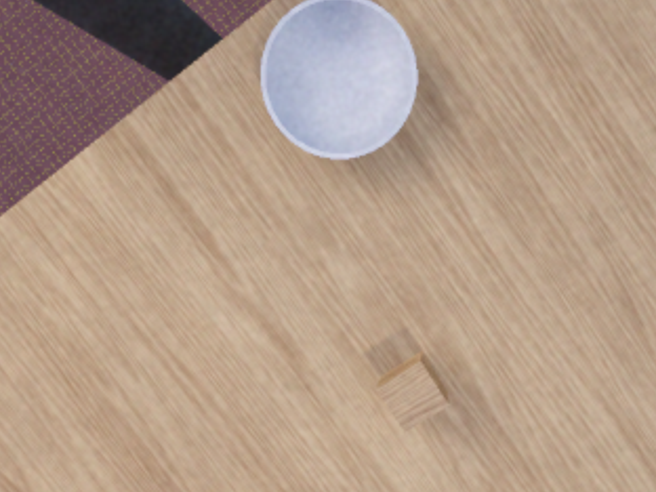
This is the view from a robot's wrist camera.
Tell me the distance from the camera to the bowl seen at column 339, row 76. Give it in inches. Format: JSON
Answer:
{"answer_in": 15.5}
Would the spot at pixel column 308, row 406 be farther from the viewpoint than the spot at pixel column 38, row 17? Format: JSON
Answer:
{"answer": false}
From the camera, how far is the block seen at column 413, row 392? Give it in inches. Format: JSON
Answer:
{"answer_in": 14.1}
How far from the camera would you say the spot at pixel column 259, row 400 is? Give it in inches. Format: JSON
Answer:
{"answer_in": 16.2}
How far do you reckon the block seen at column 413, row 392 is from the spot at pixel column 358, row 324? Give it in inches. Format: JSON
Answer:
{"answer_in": 2.5}
